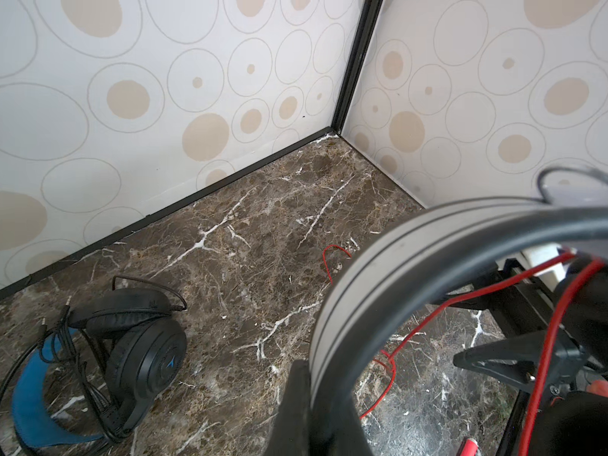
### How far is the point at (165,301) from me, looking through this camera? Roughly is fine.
About 16 inches

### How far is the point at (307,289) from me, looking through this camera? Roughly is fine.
About 20 inches

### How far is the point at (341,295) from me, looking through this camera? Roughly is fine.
About 3 inches

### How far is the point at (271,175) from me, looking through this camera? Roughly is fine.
About 26 inches

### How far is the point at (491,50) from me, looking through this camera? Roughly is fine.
About 19 inches

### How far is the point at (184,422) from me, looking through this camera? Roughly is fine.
About 15 inches

